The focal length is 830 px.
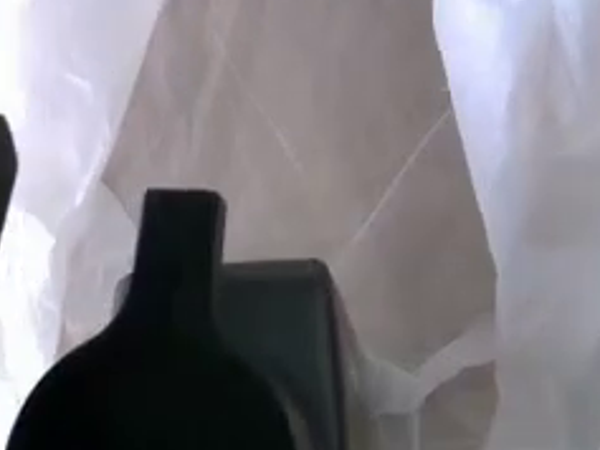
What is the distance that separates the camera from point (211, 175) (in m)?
0.217

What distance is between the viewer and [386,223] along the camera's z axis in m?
0.203

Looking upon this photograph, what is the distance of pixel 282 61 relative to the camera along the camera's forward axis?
22.7 centimetres

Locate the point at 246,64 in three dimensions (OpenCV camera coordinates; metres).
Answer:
(-0.015, -0.045, 0.229)

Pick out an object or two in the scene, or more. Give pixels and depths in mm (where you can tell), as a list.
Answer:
- bottle (181, 448)
- bag (294, 6): 235 mm

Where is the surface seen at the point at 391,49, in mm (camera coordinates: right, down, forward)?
(24, -47, 221)

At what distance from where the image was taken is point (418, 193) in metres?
0.204

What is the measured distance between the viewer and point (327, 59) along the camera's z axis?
22.4 centimetres

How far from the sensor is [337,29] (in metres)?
0.228

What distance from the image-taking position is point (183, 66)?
0.763ft

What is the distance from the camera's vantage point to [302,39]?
0.229m
